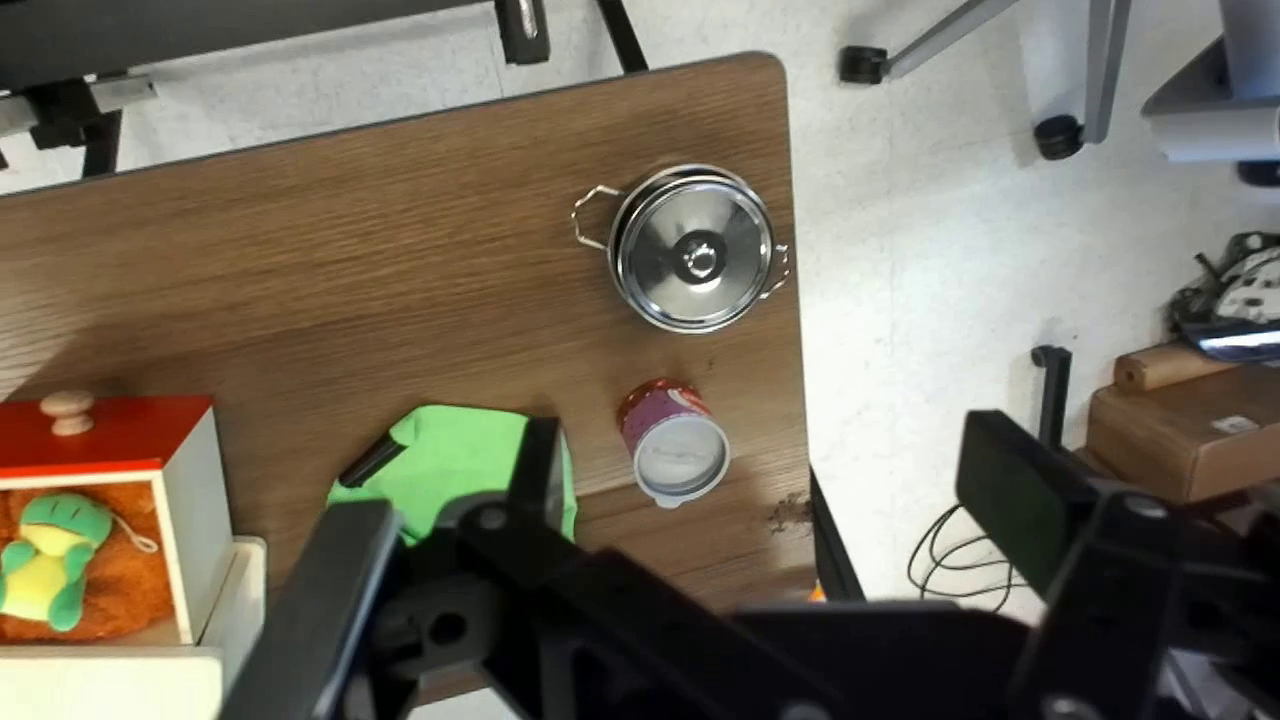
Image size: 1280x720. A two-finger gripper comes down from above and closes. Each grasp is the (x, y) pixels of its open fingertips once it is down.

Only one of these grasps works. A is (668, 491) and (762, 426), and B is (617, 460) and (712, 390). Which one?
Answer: B

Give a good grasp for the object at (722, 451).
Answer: [[615, 460], [728, 411]]

